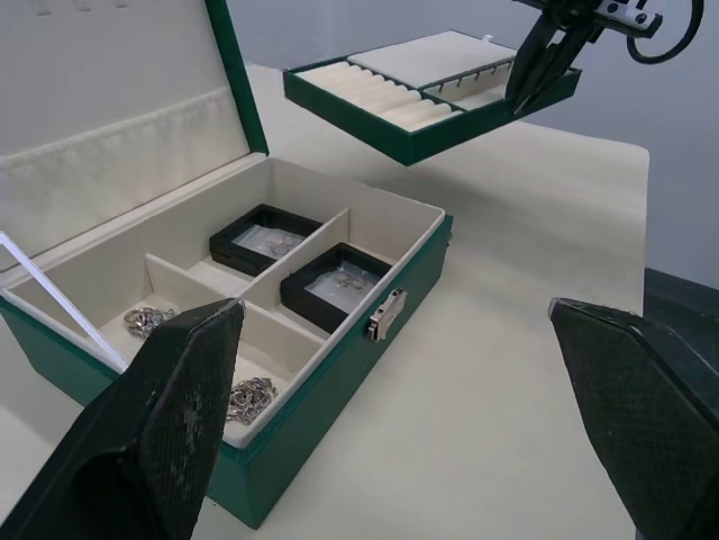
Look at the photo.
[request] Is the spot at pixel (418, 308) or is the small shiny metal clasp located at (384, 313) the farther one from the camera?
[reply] The spot at pixel (418, 308).
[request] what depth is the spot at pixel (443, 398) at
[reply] 26.5 cm.
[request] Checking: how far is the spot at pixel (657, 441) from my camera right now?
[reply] 6.5 cm.
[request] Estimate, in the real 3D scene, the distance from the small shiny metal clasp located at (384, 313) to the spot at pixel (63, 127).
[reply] 21.4 cm.
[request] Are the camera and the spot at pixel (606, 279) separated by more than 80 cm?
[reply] No.
